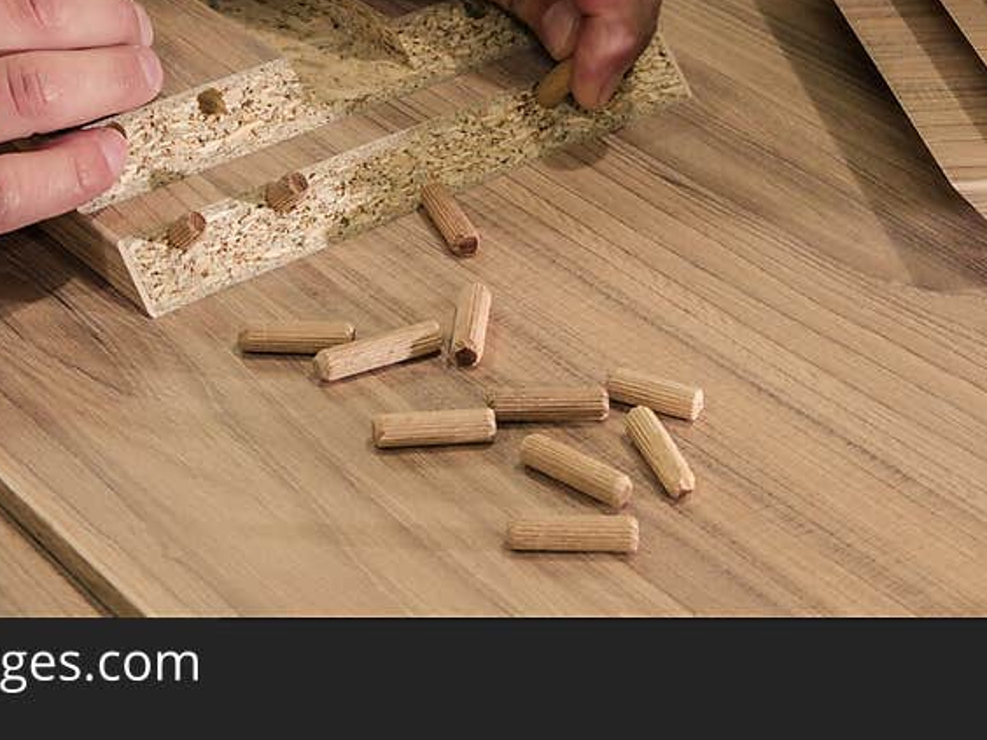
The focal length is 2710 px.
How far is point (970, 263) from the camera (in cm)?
69.6
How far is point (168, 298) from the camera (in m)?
0.678
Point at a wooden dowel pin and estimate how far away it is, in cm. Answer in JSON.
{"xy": [574, 534], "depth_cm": 61.1}
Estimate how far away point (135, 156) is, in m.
0.691
